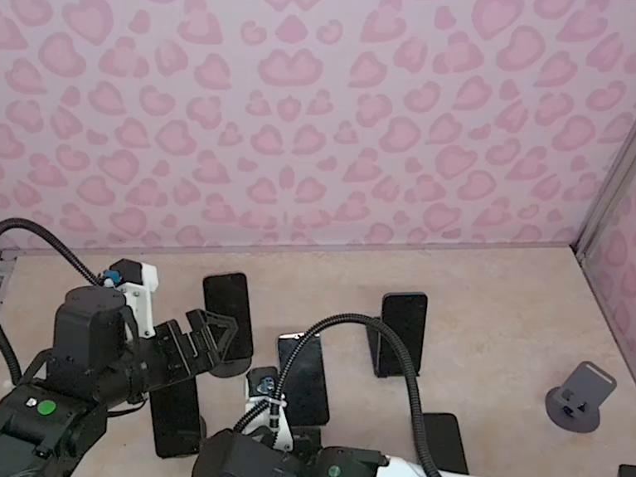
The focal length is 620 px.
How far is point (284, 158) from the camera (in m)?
1.11
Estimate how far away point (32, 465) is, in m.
0.50
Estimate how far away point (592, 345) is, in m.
1.09
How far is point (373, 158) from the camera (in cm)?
111.2
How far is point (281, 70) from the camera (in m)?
0.98
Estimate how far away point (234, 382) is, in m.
1.04
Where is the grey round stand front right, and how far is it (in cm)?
(575, 406), 95.7 cm
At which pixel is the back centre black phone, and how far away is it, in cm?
(227, 293), 98.7 cm
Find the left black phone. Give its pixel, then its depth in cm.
(175, 412), 90.9 cm
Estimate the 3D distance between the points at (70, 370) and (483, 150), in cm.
85.1
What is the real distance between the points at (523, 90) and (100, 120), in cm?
70.1
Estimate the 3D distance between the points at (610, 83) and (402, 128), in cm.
33.4
